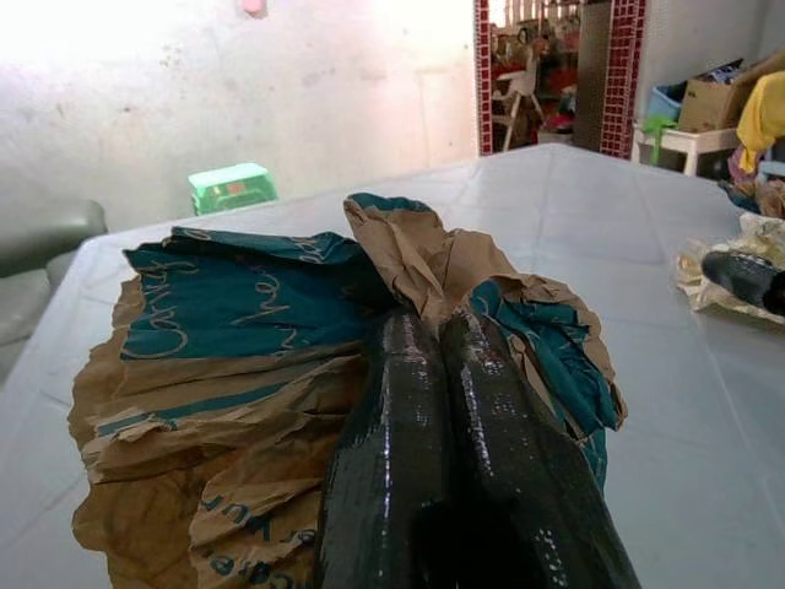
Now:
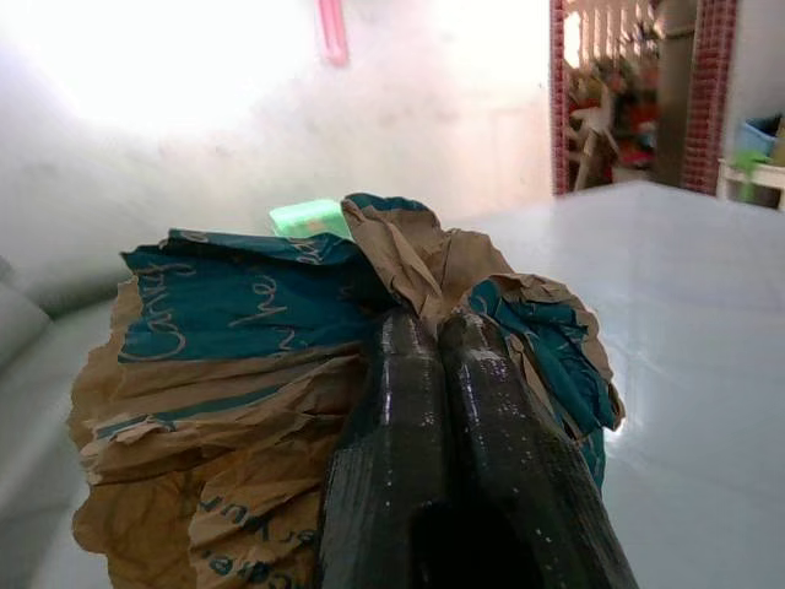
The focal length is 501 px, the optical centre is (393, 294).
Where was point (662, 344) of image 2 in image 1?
hidden
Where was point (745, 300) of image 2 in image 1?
[634, 255]
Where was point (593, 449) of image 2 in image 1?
on the gripper
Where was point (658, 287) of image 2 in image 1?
[560, 245]
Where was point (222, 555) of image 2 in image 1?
on the gripper
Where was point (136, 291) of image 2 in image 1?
on the gripper
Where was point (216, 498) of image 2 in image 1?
on the gripper
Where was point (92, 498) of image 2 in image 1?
on the gripper
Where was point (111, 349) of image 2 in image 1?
on the gripper
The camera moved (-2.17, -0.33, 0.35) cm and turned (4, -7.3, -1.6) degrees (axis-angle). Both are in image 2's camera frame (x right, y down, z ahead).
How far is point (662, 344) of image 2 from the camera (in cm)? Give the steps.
Match in image 1: hidden, so can't triangulate
Depth by eye ≈ 38.0 cm
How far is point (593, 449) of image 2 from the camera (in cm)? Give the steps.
Match in image 1: it moves with the camera, so can't triangulate
Depth by eye ≈ 11.4 cm
